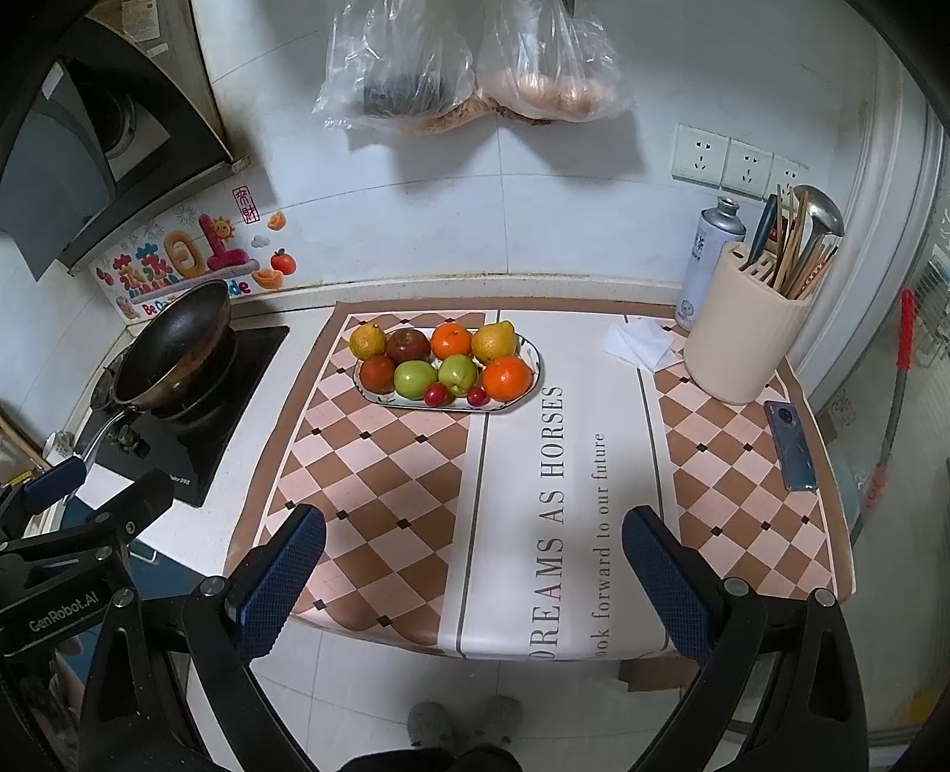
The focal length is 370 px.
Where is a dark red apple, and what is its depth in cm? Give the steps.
Position in the image: (408, 344)
Edge pixels: (385, 348), (428, 342)
Apparent size = √((428 - 385)² + (348 - 342)²) = 43 px
Physical size ≈ 6.4 cm
Depth = focal length × physical size / apparent size = 370 × 6.4 / 43 = 55.1 cm
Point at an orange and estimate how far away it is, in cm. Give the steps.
Position in the image: (506, 377)
Edge pixels: (487, 394), (525, 362)
Apparent size = √((525 - 487)² + (394 - 362)²) = 50 px
Physical size ≈ 6.4 cm
Depth = focal length × physical size / apparent size = 370 × 6.4 / 50 = 47.4 cm
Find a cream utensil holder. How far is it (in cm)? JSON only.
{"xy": [743, 332], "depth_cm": 37.5}
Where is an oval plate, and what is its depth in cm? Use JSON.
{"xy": [532, 356], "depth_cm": 52.3}
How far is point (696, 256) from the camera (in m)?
0.469
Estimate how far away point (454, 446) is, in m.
0.476
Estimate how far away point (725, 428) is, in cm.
43.8
